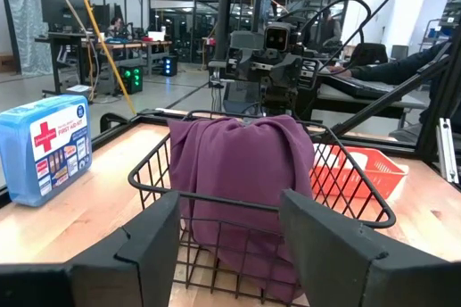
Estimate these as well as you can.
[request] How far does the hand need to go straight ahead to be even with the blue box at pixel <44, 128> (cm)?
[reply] 28.1 cm
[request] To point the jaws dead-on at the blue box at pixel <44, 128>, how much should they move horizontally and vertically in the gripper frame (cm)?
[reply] 22.9 cm to the left; 5.1 cm down
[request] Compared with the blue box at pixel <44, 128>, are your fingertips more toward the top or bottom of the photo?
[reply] bottom
